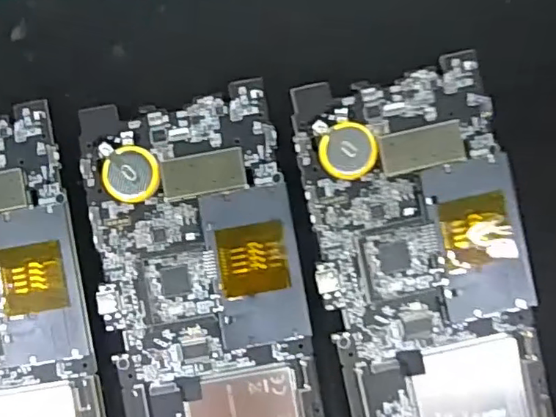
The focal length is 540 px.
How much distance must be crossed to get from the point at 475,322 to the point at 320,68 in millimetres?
114

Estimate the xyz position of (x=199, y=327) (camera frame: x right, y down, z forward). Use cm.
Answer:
(-3.0, 4.5, 19.7)

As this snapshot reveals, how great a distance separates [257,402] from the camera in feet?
0.64

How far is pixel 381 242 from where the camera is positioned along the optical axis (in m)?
0.21

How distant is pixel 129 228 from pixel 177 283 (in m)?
0.03

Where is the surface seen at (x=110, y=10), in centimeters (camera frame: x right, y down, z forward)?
(-6.5, -7.5, 21.5)

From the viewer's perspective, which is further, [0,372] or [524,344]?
[524,344]

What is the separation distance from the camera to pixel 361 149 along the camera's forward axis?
207 mm

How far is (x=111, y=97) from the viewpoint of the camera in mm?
213

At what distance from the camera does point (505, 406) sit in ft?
0.67

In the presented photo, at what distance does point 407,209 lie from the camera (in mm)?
210

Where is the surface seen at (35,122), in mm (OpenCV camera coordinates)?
(-90, -32, 200)

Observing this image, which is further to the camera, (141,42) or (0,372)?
(141,42)

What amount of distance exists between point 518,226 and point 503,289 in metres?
0.02

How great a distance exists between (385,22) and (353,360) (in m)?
0.13

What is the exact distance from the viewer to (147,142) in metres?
0.20

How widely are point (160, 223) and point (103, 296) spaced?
35 millimetres

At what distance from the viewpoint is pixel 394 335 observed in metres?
0.20

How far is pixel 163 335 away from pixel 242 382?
3.4cm

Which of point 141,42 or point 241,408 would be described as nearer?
point 241,408

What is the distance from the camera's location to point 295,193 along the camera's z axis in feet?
0.67
